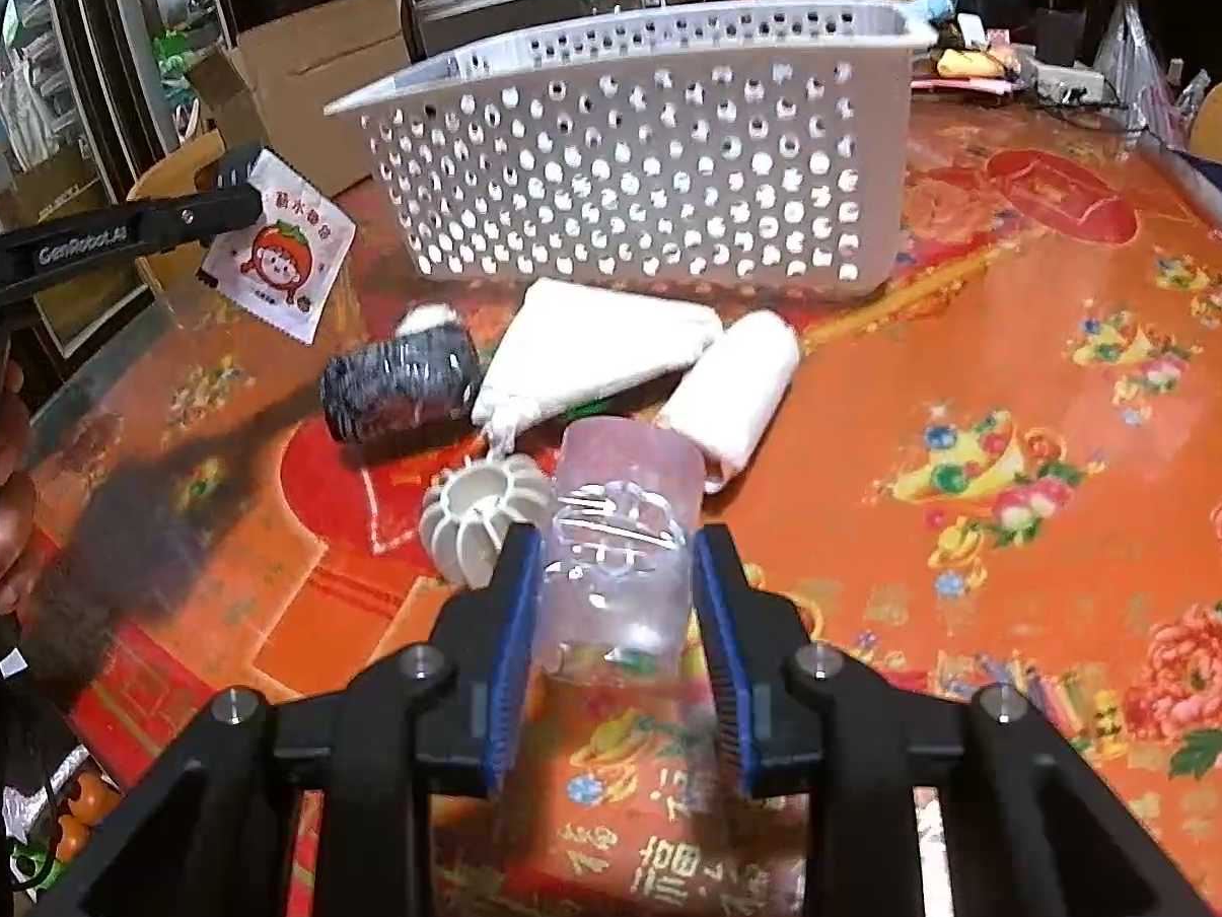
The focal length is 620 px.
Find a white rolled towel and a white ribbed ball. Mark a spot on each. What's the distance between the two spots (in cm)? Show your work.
White rolled towel: at (740, 393), depth ≈ 20.2 cm
White ribbed ball: at (485, 510), depth ≈ 16.8 cm
Gap across the image ≈ 8.4 cm
Depth gap = 20.2 - 16.8 = 3.4 cm
Total distance = √(gap across the image² + depth gap²) = √(8.4² + 3.4²) = 9.1 cm
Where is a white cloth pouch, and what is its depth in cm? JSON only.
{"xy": [592, 348], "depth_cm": 22.9}
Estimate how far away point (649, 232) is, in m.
0.276
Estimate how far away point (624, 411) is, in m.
0.244
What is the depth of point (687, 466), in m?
0.134
